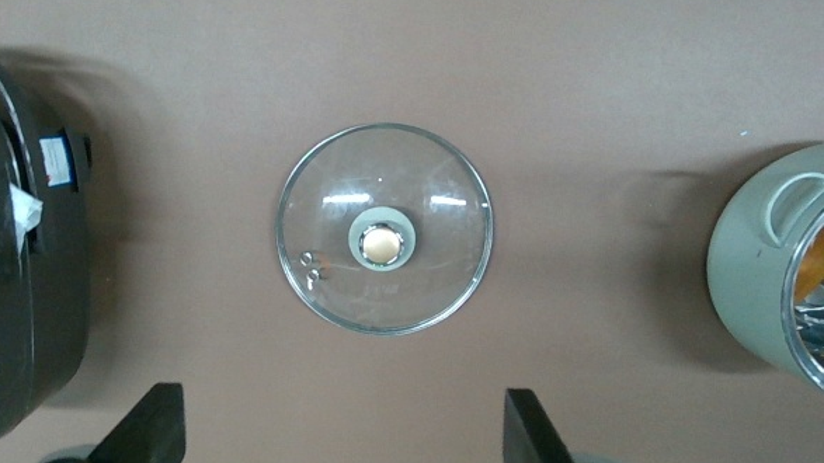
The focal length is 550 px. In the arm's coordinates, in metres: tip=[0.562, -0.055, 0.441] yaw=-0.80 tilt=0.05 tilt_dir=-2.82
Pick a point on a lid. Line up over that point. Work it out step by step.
Lid: pixel (383, 227)
Where the gripper would land: (378, 218)
Gap right in the image ≈ 0.005 m
Gap up in the image ≈ -0.009 m
Image right, in the arm's axes = (cos(yaw), sin(yaw)) = (cos(-0.80), sin(-0.80)) = (0.697, -0.717)
Image up, in the arm's axes = (-sin(yaw), cos(yaw)) = (0.717, 0.697)
Move = gap right × image right + gap up × image up = 0.005 × (0.697, -0.717) + (-0.009) × (0.717, 0.697) = (-0.003, -0.010) m
New position = tip + move = (0.562, -0.055) + (-0.003, -0.010) = (0.559, -0.065) m
Distance to move = √((-0.003)² + (-0.010)²) = 0.010 m
Lined up before moving (within 0.02 m)? 0.010 < 0.02, so yes
